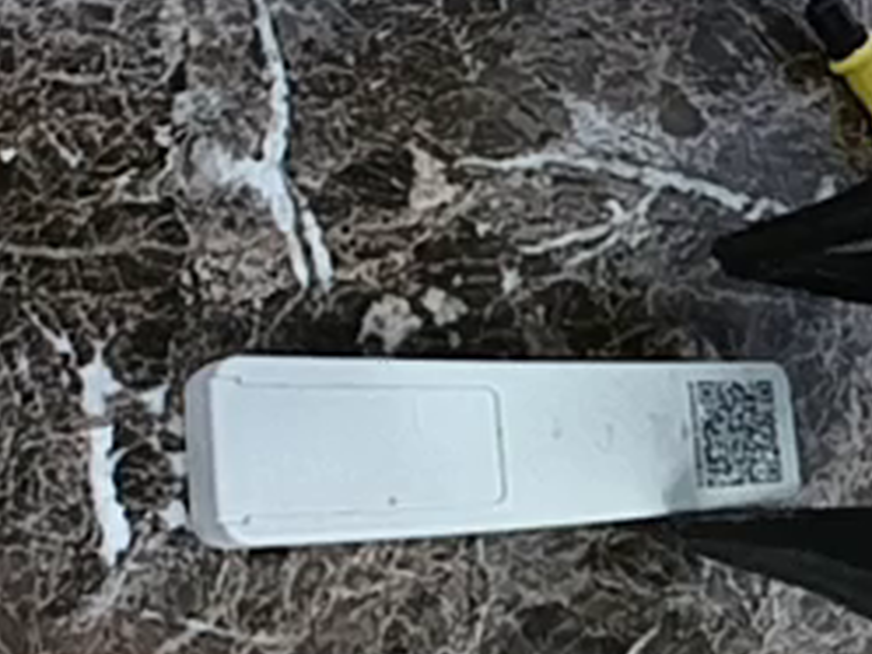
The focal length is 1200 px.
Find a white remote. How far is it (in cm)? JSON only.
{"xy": [309, 449], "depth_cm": 21.7}
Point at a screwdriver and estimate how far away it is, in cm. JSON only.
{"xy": [856, 47], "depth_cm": 36.7}
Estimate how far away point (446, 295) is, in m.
0.269
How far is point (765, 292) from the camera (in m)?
0.332
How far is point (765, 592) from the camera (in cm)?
30.3
